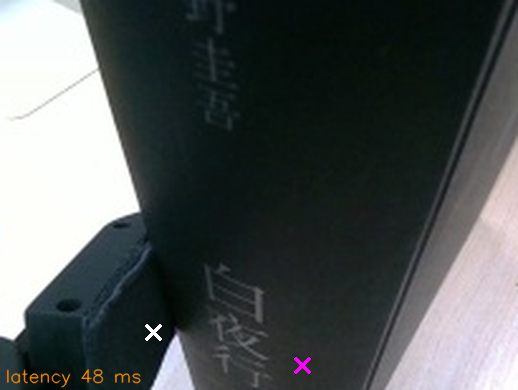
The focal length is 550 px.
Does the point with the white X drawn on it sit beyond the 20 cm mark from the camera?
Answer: No
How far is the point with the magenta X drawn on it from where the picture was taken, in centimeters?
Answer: 7.9
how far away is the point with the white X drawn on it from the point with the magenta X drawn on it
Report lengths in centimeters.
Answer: 2.4
